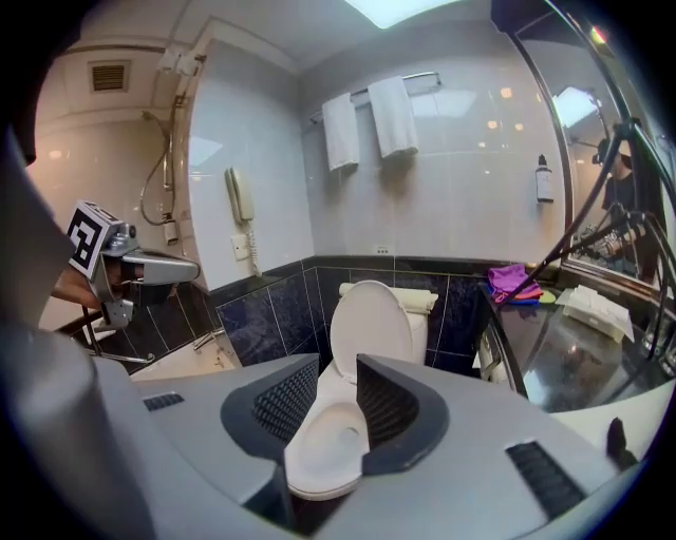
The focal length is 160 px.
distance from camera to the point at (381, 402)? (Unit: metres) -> 0.076 m
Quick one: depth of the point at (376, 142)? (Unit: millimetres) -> 546 mm
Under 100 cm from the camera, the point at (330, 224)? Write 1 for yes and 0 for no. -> 1
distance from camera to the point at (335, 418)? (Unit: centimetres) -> 56.4 cm
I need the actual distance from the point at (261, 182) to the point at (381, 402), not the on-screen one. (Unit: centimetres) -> 78.0 cm
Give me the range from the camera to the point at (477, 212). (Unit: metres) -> 0.443 m
